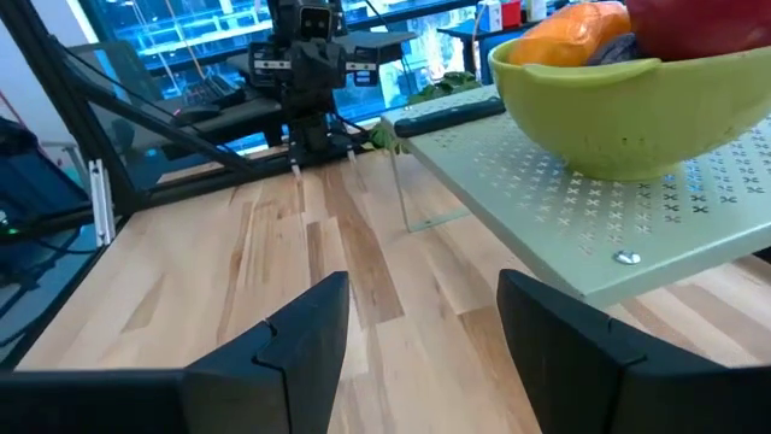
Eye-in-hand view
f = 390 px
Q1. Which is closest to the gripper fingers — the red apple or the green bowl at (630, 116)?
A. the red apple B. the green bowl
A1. B.

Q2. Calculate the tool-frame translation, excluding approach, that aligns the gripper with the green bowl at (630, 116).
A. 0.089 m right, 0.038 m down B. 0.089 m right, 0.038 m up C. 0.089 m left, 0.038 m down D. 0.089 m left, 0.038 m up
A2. B.

